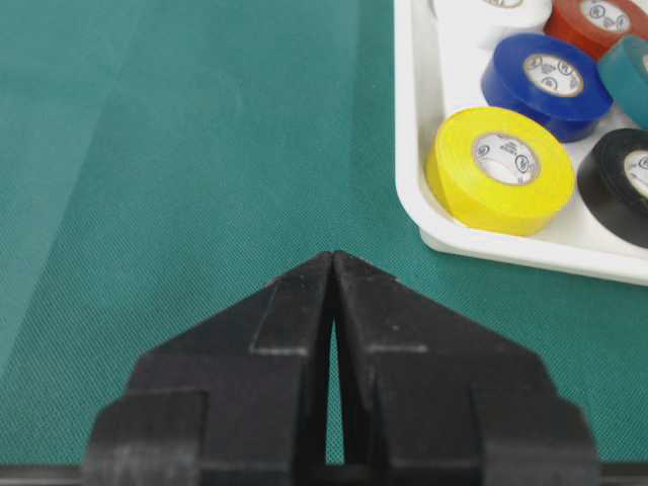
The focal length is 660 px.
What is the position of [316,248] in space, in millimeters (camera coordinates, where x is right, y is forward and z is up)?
(-1, 289, 2)

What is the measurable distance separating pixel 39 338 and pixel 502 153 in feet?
0.711

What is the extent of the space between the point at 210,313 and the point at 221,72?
0.142 meters

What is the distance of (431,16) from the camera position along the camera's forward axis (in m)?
0.395

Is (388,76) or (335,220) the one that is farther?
(388,76)

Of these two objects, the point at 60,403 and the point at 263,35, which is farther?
the point at 263,35

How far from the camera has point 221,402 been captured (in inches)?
3.19

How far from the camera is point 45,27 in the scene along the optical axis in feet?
1.118

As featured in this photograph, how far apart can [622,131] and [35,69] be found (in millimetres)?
295

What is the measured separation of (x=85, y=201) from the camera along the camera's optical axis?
0.933ft

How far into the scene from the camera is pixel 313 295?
0.381 feet

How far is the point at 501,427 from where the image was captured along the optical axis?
78mm

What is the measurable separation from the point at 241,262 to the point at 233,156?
0.060 m

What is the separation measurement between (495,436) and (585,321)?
0.231 m

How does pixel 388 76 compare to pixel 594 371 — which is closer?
pixel 594 371

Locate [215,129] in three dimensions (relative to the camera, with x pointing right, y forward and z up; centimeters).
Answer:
(-5.1, 32.0, 6.0)

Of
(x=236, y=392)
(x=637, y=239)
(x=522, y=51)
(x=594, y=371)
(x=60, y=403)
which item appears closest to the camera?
(x=236, y=392)

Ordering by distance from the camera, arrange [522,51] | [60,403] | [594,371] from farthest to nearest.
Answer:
[522,51]
[594,371]
[60,403]

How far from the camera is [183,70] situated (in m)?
0.339

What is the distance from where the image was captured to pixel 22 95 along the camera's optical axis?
312mm

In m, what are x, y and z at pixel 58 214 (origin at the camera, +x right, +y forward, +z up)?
(-0.111, 0.279, 0.016)

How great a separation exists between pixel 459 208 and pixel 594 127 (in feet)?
0.370

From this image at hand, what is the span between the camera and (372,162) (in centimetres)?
32.3
